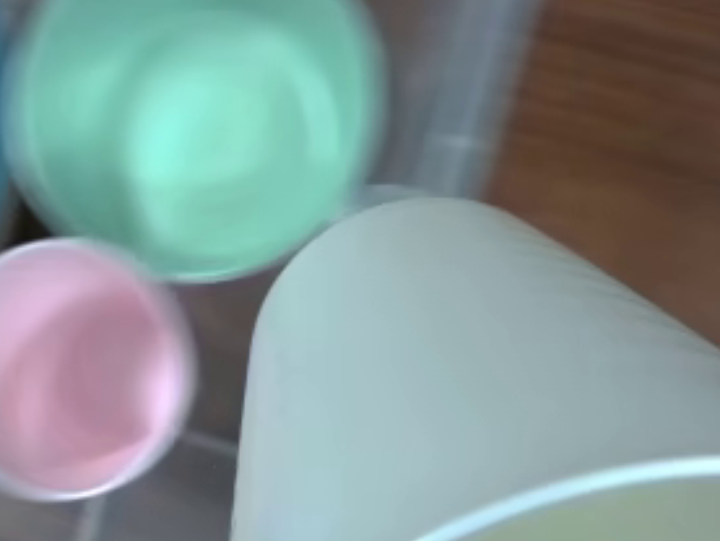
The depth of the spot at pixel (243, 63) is 322 millimeters.
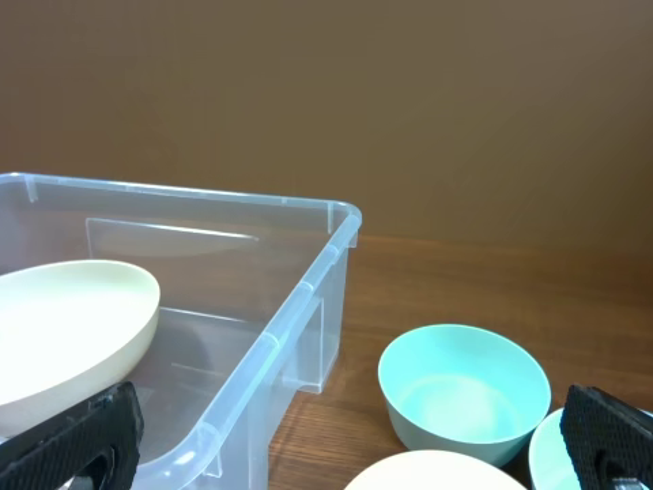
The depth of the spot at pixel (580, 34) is 476 millimeters.
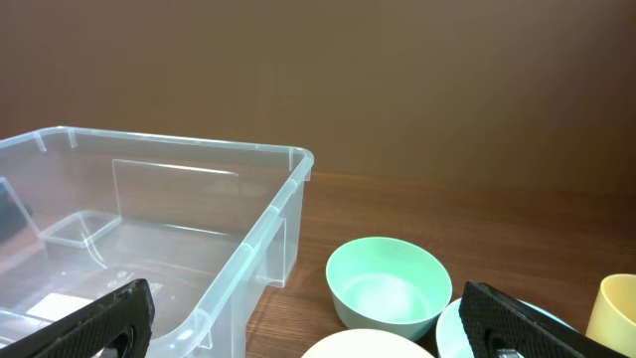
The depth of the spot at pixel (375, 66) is 546 millimeters.
